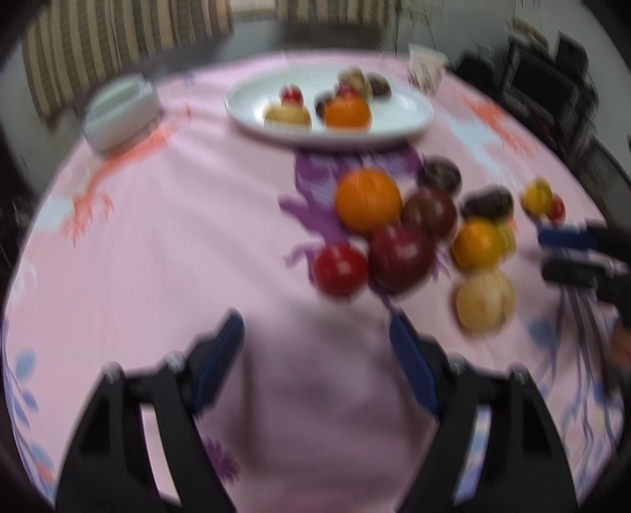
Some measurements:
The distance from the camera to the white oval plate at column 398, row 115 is 26.8 cm.
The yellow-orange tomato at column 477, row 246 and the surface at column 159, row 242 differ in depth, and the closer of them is the yellow-orange tomato at column 477, row 246.
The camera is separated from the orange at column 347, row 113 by 19.8 cm.
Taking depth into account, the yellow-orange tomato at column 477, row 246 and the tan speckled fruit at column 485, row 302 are 4.0 cm apart.
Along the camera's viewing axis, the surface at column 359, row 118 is 20.1 cm out.
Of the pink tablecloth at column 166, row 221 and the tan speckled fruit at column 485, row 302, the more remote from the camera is the pink tablecloth.
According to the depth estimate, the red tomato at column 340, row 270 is 12.5 cm from the camera.
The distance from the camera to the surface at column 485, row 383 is 6.1 cm.
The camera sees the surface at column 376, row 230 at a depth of 13.8 cm.
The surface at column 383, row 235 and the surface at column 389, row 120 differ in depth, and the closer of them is the surface at column 383, row 235.
